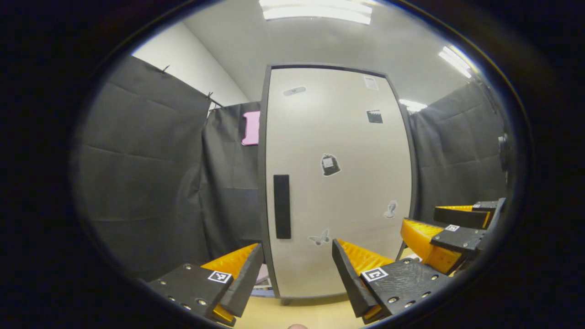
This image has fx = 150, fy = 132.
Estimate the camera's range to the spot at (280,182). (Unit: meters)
The depth is 0.264m.
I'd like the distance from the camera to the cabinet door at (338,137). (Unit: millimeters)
It's roughly 296mm from the lens.
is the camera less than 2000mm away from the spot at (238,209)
Yes
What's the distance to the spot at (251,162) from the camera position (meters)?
Approximately 1.050m.
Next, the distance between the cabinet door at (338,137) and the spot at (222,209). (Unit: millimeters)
I get 964mm.
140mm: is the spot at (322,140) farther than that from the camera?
Yes
